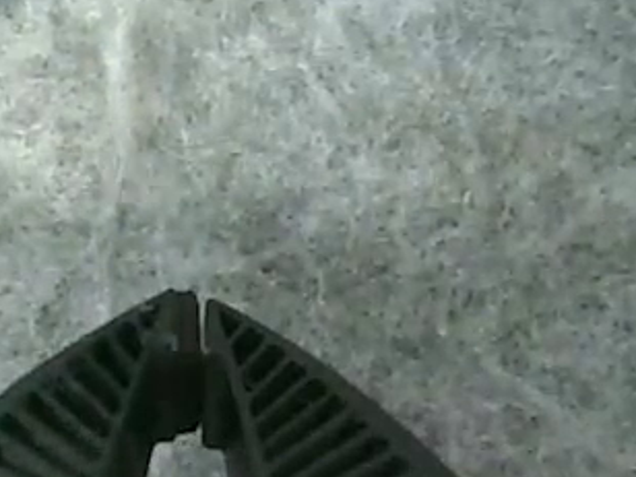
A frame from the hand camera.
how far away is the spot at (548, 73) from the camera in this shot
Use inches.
It's 5.5 inches away.

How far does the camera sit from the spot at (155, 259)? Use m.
I'd estimate 0.138 meters.

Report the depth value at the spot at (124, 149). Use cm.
It's roughly 13.8 centimeters from the lens.

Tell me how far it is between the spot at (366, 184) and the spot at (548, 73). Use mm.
Close to 32 millimeters.

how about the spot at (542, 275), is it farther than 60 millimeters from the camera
yep

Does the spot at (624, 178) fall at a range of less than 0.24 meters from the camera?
yep

